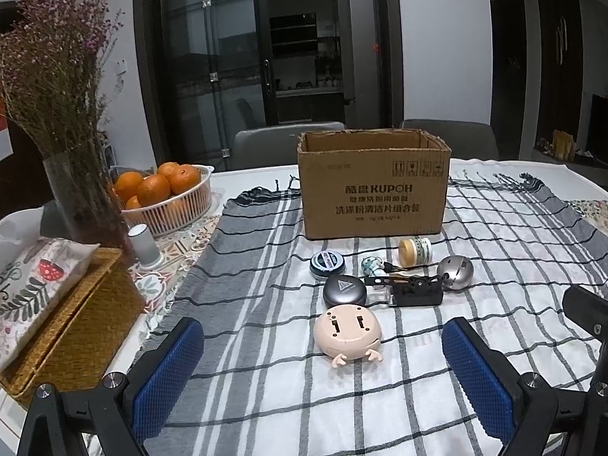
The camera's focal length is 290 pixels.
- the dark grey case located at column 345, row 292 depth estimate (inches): 13.2
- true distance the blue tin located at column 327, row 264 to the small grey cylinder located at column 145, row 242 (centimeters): 30.6
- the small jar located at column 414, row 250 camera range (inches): 15.0
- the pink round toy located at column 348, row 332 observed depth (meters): 0.274
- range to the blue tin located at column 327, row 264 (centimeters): 39.2
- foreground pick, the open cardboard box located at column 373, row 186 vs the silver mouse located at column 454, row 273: silver mouse
